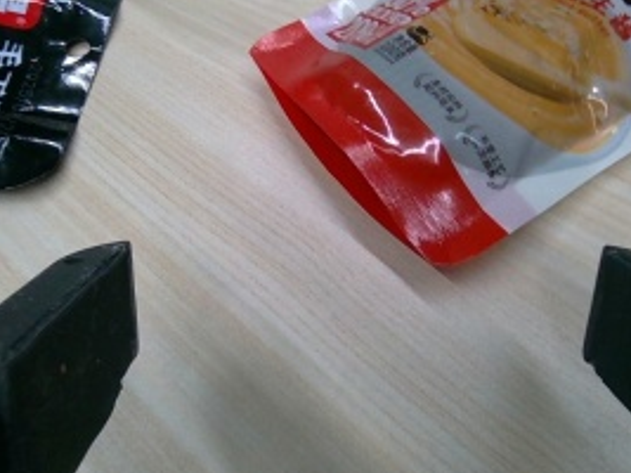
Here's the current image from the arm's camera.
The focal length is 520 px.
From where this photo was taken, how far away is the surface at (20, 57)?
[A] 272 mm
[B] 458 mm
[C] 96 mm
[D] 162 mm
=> [D] 162 mm
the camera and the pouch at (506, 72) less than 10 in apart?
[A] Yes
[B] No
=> [A] Yes
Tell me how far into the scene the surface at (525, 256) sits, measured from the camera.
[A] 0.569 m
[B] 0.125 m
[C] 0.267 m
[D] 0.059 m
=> [B] 0.125 m
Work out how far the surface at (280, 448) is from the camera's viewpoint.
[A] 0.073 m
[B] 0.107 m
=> [B] 0.107 m
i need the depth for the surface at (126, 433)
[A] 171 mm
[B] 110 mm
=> [B] 110 mm
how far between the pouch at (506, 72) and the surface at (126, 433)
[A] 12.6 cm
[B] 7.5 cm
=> [A] 12.6 cm
